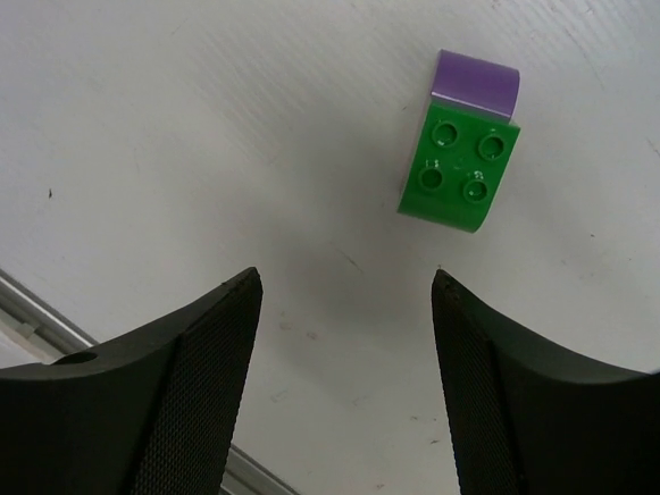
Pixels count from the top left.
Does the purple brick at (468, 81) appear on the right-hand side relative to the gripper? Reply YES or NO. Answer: YES
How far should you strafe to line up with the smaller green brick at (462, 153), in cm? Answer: 4.0 cm to the right
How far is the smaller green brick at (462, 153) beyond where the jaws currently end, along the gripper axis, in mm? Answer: 35 mm
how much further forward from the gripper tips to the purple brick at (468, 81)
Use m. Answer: 0.064 m
